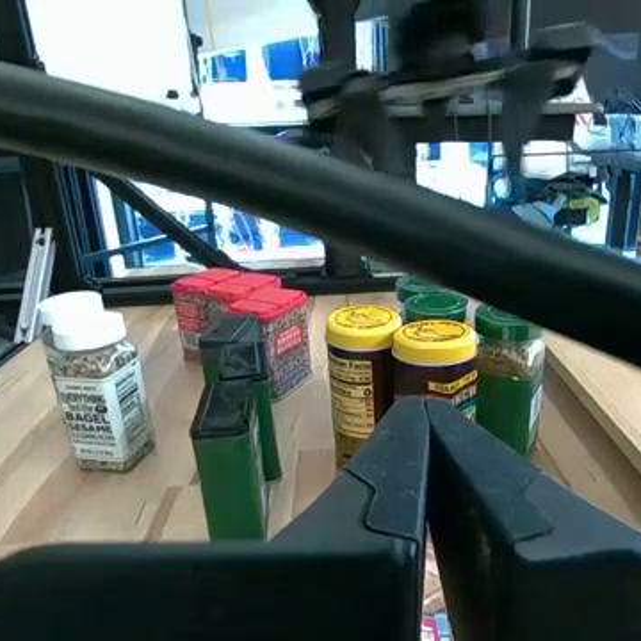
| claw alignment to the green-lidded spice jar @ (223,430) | Left: 66 millimeters; down: 62 millimeters |
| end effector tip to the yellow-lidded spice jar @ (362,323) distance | 253 millimeters |
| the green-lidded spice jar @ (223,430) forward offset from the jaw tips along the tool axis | 100 millimeters |
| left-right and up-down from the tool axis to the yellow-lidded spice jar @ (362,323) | Left: 12 millimeters; down: 71 millimeters |
